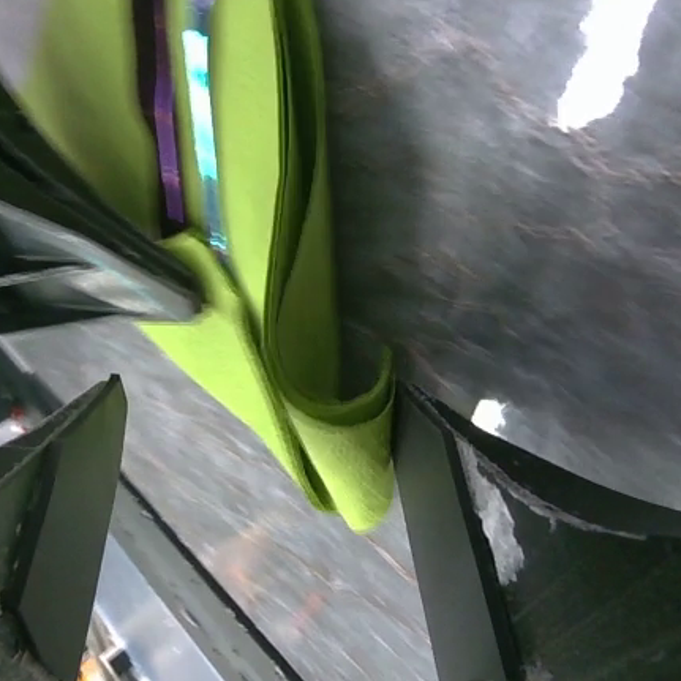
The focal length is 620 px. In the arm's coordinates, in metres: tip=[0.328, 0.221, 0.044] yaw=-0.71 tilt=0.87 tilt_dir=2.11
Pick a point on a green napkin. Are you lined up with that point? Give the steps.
Green napkin: pixel (278, 315)
Where the gripper would land if lowered straight down: (302, 367)
Error right in the picture ≈ -0.008 m
Error up in the picture ≈ 0.013 m
Picture right, in the arm's axes = (cos(yaw), sin(yaw)) = (cos(-0.71), sin(-0.71)) = (0.758, -0.652)
Picture up, in the arm's axes = (-sin(yaw), cos(yaw)) = (0.652, 0.758)
Move = error right * picture right + error up * picture up = -0.008 * (0.758, -0.652) + 0.013 * (0.652, 0.758) = (0.002, 0.015) m
Target = tip + move = (0.328, 0.221) + (0.002, 0.015) = (0.330, 0.236) m
Distance to move = sqrt(0.002^2 + 0.015^2) = 0.015 m
Lined up (within 0.02 m)? 0.015 < 0.02, so yes
